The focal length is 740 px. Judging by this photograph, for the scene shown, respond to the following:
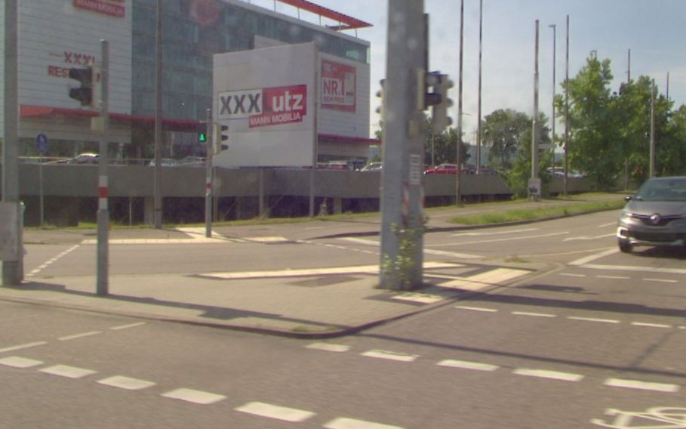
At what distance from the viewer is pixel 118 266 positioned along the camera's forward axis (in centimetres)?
1389

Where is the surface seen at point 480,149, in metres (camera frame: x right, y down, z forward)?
(9.37, -4.29, 50.68)

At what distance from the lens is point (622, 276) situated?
12447mm

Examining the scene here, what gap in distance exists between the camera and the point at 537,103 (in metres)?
41.4

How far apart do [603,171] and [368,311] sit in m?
51.7

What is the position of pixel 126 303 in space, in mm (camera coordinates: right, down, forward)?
(-2819, 1108, 9656)

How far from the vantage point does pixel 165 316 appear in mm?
8788

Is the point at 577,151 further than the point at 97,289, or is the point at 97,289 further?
the point at 577,151

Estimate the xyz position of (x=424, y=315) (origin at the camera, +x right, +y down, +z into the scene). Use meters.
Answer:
(0.99, 1.17, 9.10)

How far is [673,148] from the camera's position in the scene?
6912 centimetres

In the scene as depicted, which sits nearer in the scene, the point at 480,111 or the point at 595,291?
the point at 595,291

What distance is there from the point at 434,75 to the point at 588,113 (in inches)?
1943

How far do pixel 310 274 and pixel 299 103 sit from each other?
573 inches

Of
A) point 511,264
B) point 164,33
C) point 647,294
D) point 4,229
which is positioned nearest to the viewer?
point 647,294

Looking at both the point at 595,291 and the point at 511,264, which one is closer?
the point at 595,291

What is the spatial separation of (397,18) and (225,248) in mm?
8921

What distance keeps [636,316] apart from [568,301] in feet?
3.88

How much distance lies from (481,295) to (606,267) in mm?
4287

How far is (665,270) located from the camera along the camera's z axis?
43.6ft

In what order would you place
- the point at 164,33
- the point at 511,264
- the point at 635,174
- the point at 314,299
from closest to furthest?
the point at 314,299, the point at 511,264, the point at 164,33, the point at 635,174

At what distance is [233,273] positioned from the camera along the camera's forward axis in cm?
1295

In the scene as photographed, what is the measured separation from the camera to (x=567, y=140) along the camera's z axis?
4780cm

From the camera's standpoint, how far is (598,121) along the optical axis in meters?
56.4
